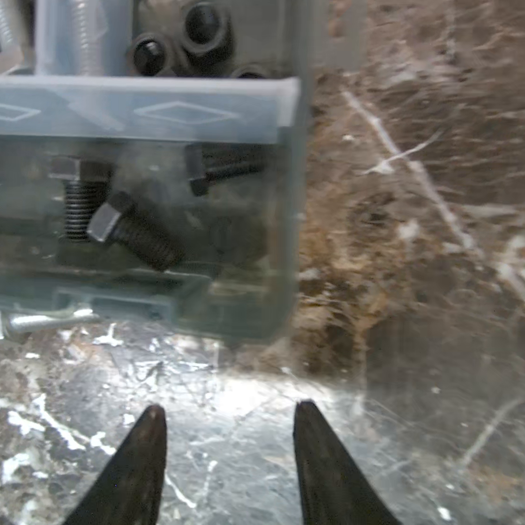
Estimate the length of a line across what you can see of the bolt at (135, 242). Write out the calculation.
Physical span ≈ 3.4 cm
Edge pixels: (100, 207), (163, 270)
Apparent span = sqrt((163 - 100)^2 + (270 - 207)^2) = 89 px
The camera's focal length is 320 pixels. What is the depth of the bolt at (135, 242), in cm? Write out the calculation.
Distance = focal length * physical span / apparent span = 320 * 3.4 / 89 = 12.2 cm
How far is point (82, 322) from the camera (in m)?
0.152
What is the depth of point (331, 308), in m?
0.138
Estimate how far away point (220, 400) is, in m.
0.145
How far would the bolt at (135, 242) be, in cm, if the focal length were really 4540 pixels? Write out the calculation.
Distance = focal length * physical span / apparent span = 4540 * 3.4 / 89 = 173.4 cm
